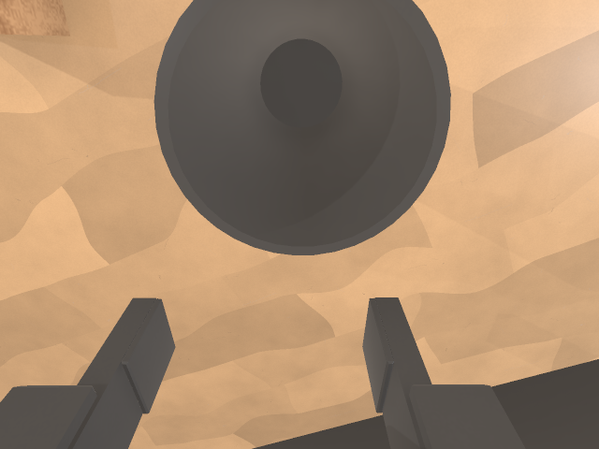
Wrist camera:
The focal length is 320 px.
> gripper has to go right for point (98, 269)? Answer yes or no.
no
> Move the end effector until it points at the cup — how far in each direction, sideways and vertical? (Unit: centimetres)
right 1.2, then up 4.4
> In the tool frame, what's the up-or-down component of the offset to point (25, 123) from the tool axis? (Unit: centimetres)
up 4.0
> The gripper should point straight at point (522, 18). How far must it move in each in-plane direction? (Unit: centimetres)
right 11.4, then up 8.8
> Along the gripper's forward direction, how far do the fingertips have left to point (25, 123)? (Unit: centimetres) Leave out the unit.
10.4
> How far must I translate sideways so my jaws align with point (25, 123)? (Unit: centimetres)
left 13.7
